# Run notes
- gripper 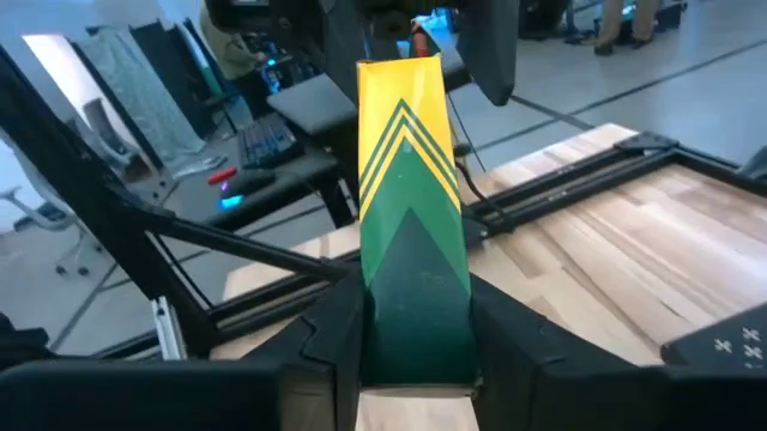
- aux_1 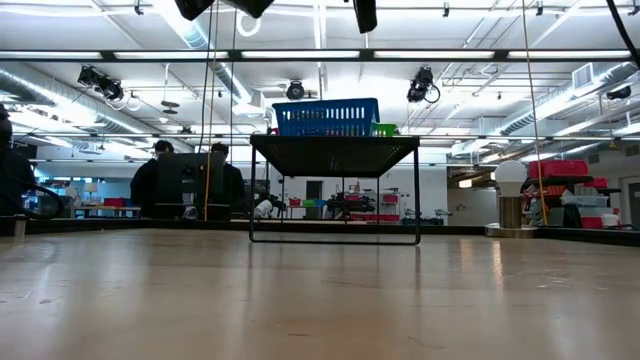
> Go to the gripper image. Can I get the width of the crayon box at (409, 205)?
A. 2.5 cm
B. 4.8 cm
A
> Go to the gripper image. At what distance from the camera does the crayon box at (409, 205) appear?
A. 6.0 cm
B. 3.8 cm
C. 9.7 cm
C
